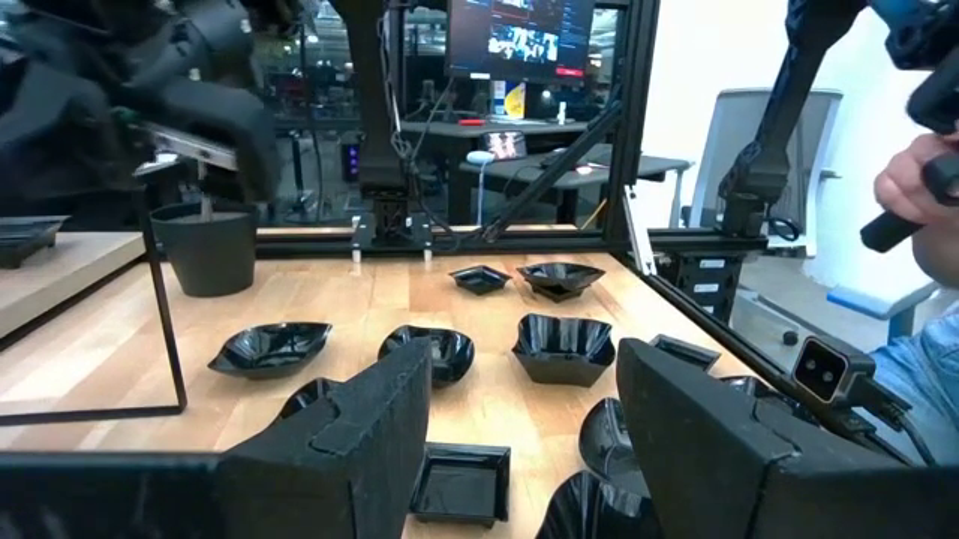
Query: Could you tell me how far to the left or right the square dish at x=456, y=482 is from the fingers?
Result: Just about 29 millimeters left.
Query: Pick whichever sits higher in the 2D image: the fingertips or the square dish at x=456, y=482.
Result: In the 2D image, the fingertips appear higher than the square dish at x=456, y=482.
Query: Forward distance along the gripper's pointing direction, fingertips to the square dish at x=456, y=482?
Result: 153 millimeters forward.
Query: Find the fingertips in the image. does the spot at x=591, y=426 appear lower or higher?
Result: In the image, the spot at x=591, y=426 appears lower than the fingertips.
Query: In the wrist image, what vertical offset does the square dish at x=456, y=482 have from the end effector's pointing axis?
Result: Move 179 millimeters down.
